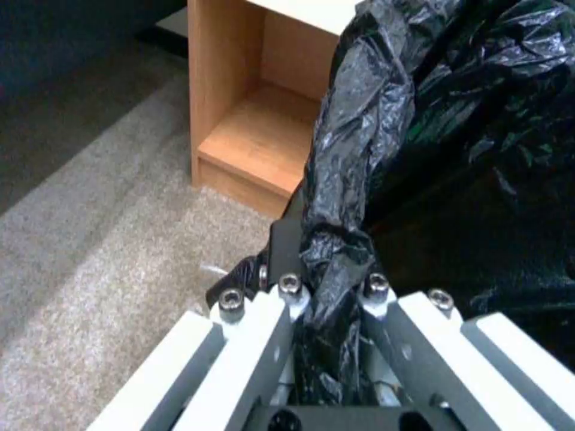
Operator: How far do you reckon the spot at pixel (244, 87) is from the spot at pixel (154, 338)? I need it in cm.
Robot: 44 centimeters
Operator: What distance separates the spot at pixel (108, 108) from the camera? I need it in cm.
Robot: 68 centimeters
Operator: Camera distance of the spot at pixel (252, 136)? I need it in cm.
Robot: 59 centimeters
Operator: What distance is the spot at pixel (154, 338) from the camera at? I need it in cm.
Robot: 40 centimeters
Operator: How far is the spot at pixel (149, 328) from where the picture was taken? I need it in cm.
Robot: 40 centimeters
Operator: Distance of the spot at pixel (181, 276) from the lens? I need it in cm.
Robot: 46 centimeters
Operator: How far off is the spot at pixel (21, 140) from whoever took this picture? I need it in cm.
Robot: 57 centimeters
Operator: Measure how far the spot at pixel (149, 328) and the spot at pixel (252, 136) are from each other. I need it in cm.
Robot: 32 centimeters
